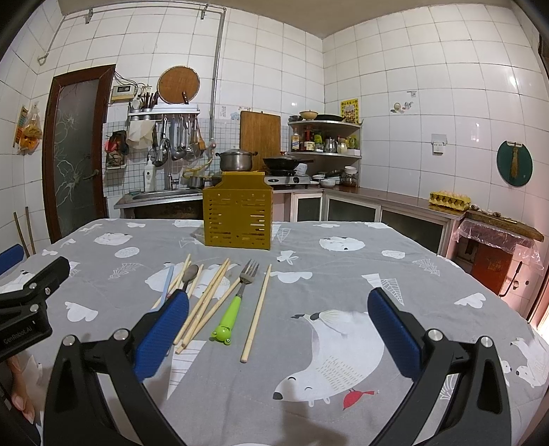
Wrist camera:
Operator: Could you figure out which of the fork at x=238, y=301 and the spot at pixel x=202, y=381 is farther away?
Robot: My answer is the fork at x=238, y=301.
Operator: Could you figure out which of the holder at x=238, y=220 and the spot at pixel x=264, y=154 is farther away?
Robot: My answer is the spot at pixel x=264, y=154.
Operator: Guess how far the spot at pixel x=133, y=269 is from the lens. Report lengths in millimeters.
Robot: The camera is 336mm from the spot at pixel x=133, y=269.
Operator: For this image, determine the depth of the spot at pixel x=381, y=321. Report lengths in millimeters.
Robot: I'd estimate 86mm.
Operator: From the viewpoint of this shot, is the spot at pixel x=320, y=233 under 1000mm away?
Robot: Yes.
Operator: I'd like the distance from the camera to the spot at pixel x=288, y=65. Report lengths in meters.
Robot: Maybe 1.910m.
